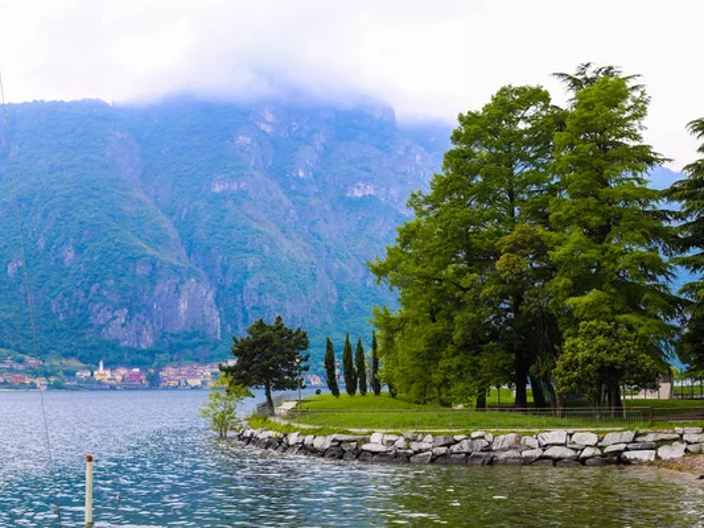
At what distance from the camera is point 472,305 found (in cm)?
5104

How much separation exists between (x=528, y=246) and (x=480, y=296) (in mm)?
4547

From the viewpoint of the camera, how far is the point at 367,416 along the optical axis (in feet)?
161

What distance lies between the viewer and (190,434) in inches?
2711

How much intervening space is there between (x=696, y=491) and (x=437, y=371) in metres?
25.1

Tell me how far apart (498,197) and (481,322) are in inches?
380

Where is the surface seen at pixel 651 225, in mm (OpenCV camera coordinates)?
(18760, -2437, 46849)

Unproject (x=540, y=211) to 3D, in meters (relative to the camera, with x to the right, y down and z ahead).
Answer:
(13.28, -3.67, 52.78)

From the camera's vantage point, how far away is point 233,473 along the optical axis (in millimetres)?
38313

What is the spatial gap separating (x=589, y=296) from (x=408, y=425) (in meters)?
13.2

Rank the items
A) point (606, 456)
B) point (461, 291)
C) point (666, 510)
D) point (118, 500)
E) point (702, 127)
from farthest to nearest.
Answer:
1. point (461, 291)
2. point (702, 127)
3. point (606, 456)
4. point (118, 500)
5. point (666, 510)

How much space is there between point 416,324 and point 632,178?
18543 mm

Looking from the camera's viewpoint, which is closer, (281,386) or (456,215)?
(456,215)

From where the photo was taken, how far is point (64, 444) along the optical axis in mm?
62425

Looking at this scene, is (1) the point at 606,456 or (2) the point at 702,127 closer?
(1) the point at 606,456

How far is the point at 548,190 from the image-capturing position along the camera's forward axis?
52.7 metres

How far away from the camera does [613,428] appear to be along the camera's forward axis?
130 feet

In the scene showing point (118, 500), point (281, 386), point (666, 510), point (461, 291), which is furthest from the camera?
point (281, 386)

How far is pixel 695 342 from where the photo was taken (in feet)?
149

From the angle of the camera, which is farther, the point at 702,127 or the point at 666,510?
the point at 702,127

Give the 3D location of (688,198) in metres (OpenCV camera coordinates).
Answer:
(20.21, -3.92, 44.89)

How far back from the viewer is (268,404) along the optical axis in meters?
71.4

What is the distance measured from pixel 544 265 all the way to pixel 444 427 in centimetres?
1404
